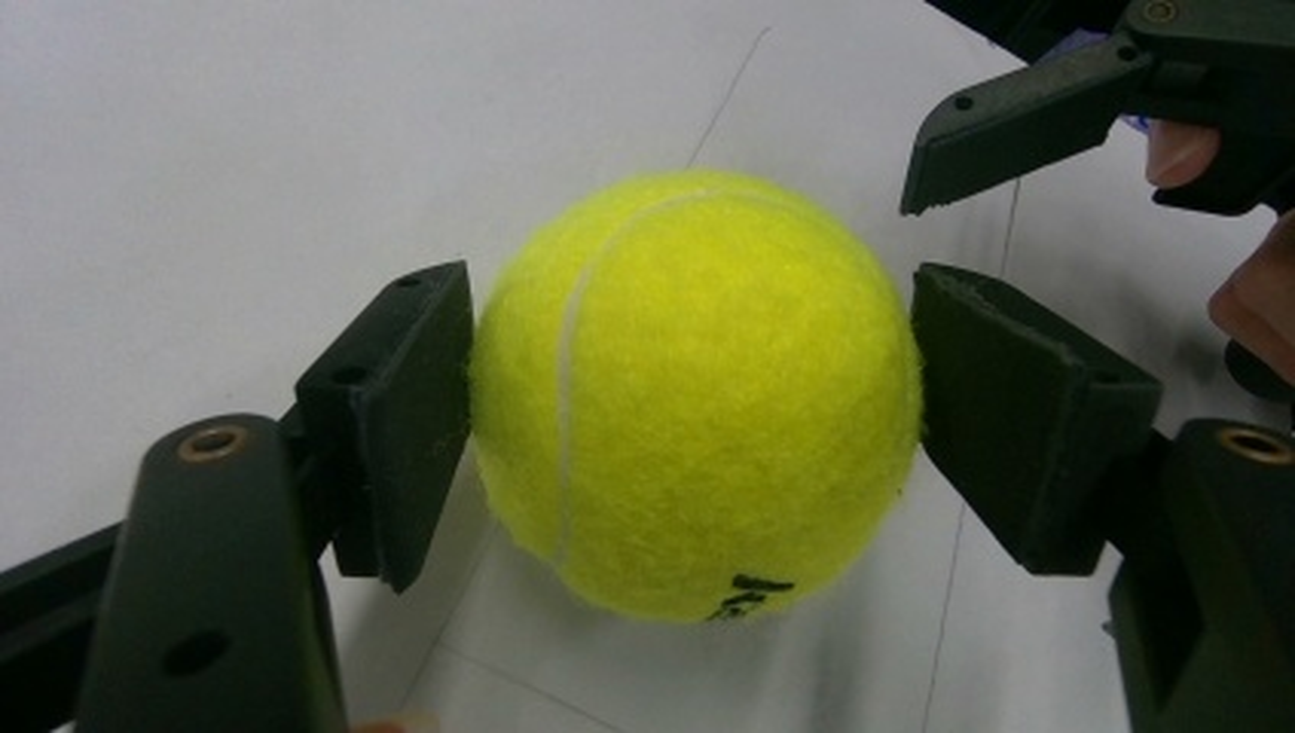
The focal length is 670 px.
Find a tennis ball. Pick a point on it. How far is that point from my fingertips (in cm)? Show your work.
Where the fingertips would meet: at (676, 338), depth ≈ 10.8 cm
Tennis ball: at (697, 386), depth ≈ 6.8 cm
Ahead = object depth - fingertip depth = 6.8 - 10.8 = -4.0 cm
Right of the fingertips ≈ 0.0 cm
Down from the fingertips ≈ 0.7 cm
Straight-line distance = √(ahead² + right² + down²) = √((-4.0)² + 0.0² + 0.7²) = 4.1 cm
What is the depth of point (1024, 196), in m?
0.210
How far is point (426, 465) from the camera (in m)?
0.086
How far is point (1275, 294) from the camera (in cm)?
15.4
